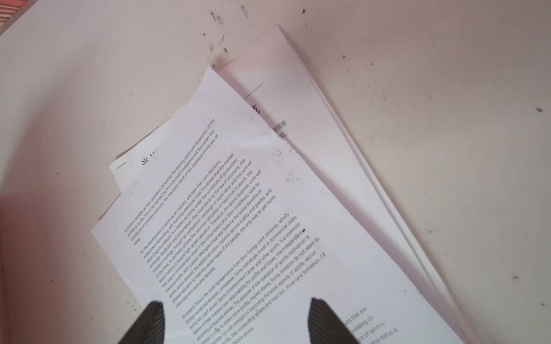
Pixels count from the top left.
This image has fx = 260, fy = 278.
Question: In terms of depth, which comes first from the camera: the surface at x=316, y=324 or the surface at x=38, y=320?
Answer: surface at x=316, y=324

Question: In terms of depth, which comes first from the camera: the surface at x=507, y=190 or the surface at x=17, y=159?
Answer: surface at x=507, y=190

Question: How far is the surface at x=487, y=227 to the surface at x=38, y=320? [mm] Roughly is fine. Number only.
Answer: 472

Question: How far are the surface at x=488, y=107 and the surface at x=17, y=159 from each other? [mm] Roughly is fine. Number only.
Answer: 499

Question: What's the distance from my viewpoint to the surface at x=481, y=303? [mm] Roughly is fine. Number only.
Answer: 186

Question: From where this photo was taken, how far away is the surface at x=488, y=107? [mm] Roughly is fine. Number only.
Answer: 184

Question: The surface at x=487, y=227 is how far from the camera? [mm] Roughly is fine. Number only.
Answer: 185

